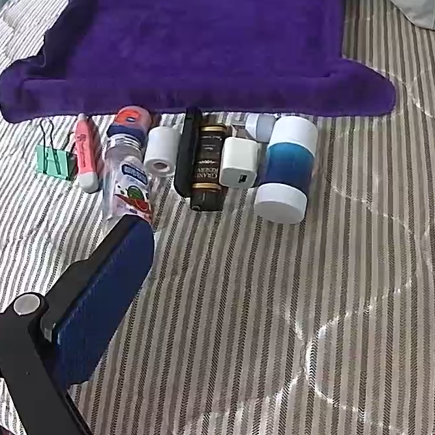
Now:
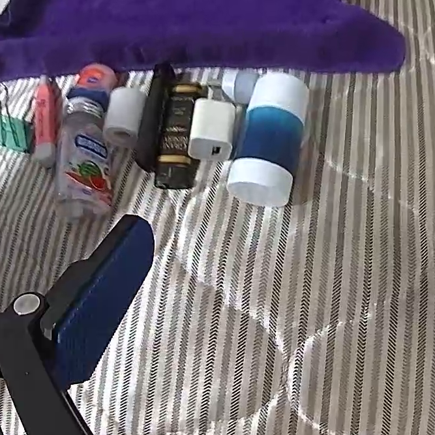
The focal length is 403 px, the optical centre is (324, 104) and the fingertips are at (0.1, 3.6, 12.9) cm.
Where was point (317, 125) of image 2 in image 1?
[324, 159]
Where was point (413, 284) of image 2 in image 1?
[405, 282]
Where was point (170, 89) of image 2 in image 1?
[200, 129]
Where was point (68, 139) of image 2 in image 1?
[115, 168]
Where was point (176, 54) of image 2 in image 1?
[202, 99]
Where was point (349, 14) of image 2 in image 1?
[349, 68]
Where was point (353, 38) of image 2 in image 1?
[352, 88]
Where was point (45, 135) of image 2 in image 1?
[87, 165]
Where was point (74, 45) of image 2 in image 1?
[108, 89]
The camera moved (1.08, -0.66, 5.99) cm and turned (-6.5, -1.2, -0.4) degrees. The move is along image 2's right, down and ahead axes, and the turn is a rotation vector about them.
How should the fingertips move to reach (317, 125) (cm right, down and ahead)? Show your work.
Same point in image 1: (324, 159)
Lens distortion: small
With the camera's turn undone = (324, 159) rotated by (6.5, 1.2, 0.4) degrees = (332, 113)
Disparity in x = 332 - 317 = 15 px
Pixels from centre = 332 - 324 = 8 px
Depth = (focal length × move right - pixels from centre × move ahead) / disparity = (403 × 1.08 - 8 × 5.99) / 15 = (435.24 - 47.92) / 15 = 387.32 / 15 = 25.8 cm
Right of the camera = (x - centre x) × depth / focal length = (317 - 324) × 25.8 / 403 = -0.4 cm
Down from the camera = (y - centre y) × depth / focal length = (125 - 104) × 25.8 / 403 = 1.3 cm
Offset = (right, down, depth) - fingertips = (-0.4, 1.3, 25.8) - (0.1, 3.6, 12.9) = (-0.5, -2.3, 12.9) cm
Would the fingertips close on that exact spot? no
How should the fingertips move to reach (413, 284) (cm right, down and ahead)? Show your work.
Same point in image 1: (405, 282)
Lens distortion: significant, but it mostly cancels in the depth
With the camera's turn undone = (405, 282) rotated by (6.5, 1.2, 0.4) degrees = (409, 231)
Disparity in y = 231 - 284 = -53 px
Pixels from centre = 231 - 104 = 127 px
Depth = (focal length × move down - pixels from centre × move ahead) / disparity = (403 × (-0.66) - 127 × 5.99) / (-53) = (-265.98 - 760.73) / (-53) = -1026.71 / (-53) = 19.4 cm
Right of the camera ≈ 4.7 cm
Down from the camera ≈ 9.5 cm
Offset = (right, down, depth) - fingertips = (4.7, 9.5, 19.4) - (0.1, 3.6, 12.9) = (4.6, 5.9, 6.5) cm
Would the fingertips close on that exact spot? no
